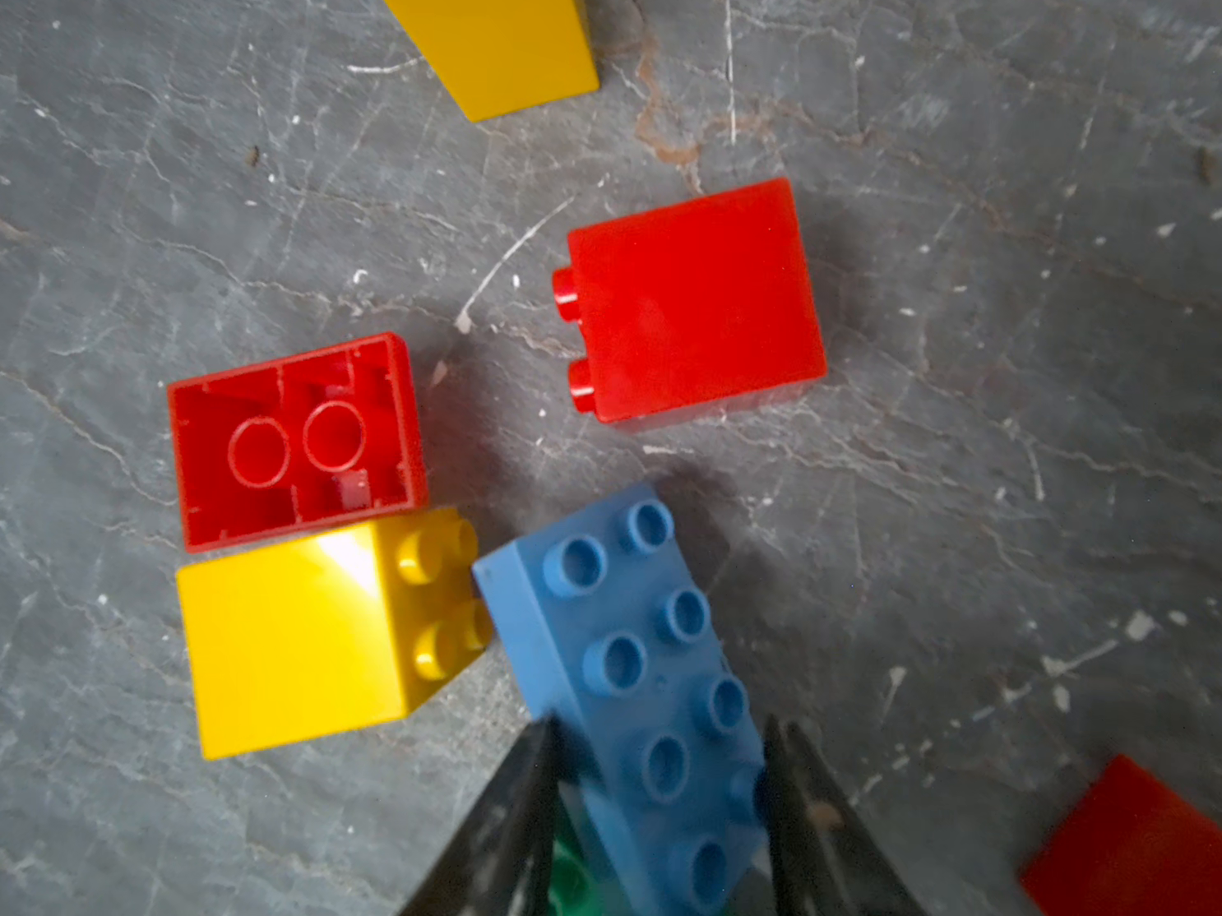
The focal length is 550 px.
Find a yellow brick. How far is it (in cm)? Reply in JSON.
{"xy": [301, 629], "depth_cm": 9.5}
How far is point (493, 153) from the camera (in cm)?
12.9
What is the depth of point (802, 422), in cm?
11.9
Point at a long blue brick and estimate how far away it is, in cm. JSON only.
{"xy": [643, 689], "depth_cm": 9.4}
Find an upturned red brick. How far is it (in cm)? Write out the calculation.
Pixel: (293, 441)
Edges: (176, 466), (416, 417)
Size in pixels = sqrt((416 - 176)^2 + (466 - 417)^2) = 245 px
True size: about 4.9 cm
Distance = focal length * true size / size in pixels = 550 * 4.9 / 245 = 11.0 cm
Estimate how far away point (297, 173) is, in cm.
13.3
